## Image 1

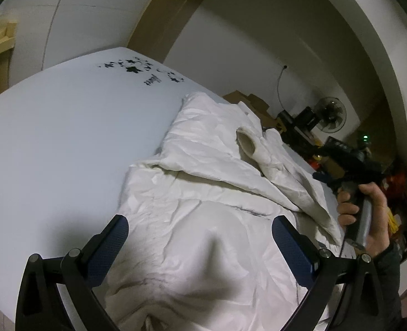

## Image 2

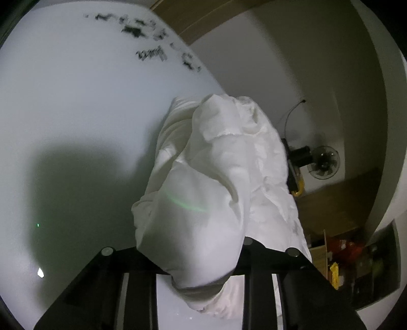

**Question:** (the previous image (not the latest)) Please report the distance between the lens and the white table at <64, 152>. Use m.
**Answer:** 0.170 m.

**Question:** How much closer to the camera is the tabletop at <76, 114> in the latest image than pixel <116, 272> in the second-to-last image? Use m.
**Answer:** 0.020 m.

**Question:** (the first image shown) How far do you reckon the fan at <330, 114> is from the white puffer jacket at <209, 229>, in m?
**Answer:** 1.904 m.

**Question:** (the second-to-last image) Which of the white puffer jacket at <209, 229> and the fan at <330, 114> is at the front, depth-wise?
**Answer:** The white puffer jacket.

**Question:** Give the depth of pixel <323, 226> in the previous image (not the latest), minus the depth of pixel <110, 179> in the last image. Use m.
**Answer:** 0.209 m.

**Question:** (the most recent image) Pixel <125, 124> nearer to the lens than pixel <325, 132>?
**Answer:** Yep.

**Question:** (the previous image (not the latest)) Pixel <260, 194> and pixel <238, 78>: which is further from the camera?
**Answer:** Pixel <238, 78>.

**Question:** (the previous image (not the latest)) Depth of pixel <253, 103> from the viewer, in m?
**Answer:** 1.528 m.

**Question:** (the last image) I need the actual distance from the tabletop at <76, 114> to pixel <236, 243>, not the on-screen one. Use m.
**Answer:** 0.147 m.

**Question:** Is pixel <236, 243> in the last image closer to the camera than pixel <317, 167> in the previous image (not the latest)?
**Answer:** Yep.

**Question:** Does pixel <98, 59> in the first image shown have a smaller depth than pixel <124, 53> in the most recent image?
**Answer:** Nope.

